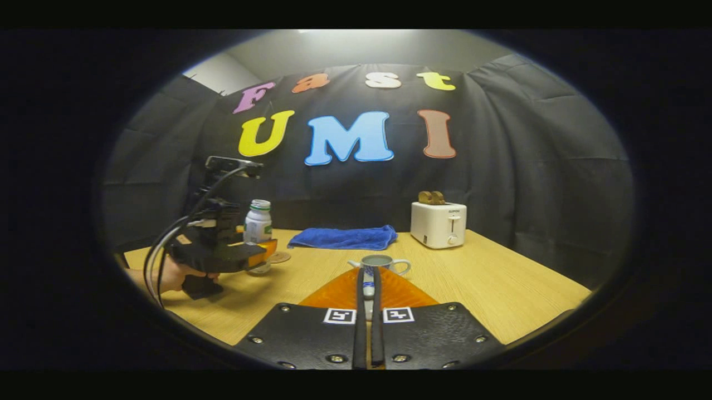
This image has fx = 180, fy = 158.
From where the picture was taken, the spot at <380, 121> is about 69.1cm away.
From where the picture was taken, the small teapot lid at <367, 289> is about 10.3cm away.
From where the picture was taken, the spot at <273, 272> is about 33.6cm away.
